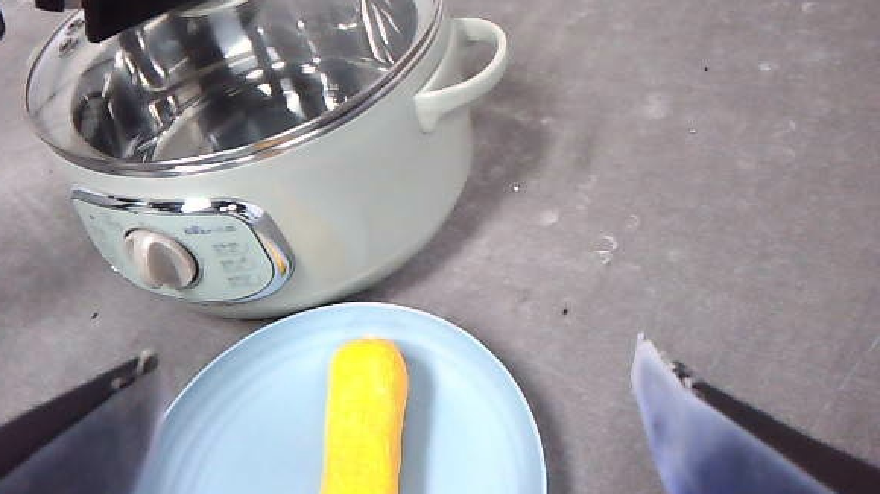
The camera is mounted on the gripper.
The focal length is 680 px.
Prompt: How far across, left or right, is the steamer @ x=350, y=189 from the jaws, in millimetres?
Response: left: 28 millimeters

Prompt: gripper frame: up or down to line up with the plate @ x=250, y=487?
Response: down

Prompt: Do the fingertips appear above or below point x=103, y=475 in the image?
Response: above

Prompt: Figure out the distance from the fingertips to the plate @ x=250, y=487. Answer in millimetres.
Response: ~249 millimeters

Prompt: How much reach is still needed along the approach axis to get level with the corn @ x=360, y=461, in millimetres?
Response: ~147 millimeters

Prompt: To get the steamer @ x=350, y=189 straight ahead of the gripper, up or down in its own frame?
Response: down

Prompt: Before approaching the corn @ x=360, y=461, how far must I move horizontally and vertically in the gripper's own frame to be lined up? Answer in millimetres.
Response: left: 21 millimeters and down: 141 millimeters

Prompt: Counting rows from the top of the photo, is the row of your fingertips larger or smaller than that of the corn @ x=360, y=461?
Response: smaller

